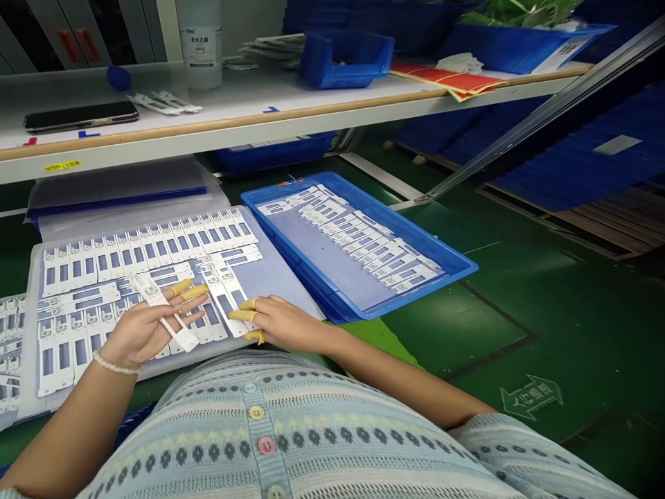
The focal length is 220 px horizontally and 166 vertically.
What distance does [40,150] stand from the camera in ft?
0.499

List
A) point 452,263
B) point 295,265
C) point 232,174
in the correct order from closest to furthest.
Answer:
point 295,265 → point 452,263 → point 232,174

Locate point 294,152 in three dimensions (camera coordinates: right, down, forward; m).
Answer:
(-0.167, -0.623, 1.098)

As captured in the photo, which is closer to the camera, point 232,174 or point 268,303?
point 268,303

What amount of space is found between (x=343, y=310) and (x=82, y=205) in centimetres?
78.2

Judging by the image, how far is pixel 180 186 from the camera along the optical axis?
20.70 inches

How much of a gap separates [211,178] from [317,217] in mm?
379

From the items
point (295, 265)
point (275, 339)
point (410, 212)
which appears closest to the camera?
point (275, 339)

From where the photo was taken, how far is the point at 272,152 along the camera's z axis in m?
1.011

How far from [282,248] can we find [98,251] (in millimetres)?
466

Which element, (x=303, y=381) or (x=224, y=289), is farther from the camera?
(x=224, y=289)

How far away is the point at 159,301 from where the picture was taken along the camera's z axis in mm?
215

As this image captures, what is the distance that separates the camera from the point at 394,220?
81.9cm

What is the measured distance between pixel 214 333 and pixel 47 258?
0.413m

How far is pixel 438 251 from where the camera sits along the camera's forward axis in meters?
0.788

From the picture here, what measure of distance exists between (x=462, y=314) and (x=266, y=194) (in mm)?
1767

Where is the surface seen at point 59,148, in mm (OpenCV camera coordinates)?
(-345, -189, 167)

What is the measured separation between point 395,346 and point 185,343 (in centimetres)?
140.8

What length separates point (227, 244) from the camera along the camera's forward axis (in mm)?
440

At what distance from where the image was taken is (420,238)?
80.4 centimetres

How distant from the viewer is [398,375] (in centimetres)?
31.9

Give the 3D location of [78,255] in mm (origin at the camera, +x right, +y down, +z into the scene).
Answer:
(-495, 18, 276)

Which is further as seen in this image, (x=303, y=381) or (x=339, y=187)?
(x=339, y=187)
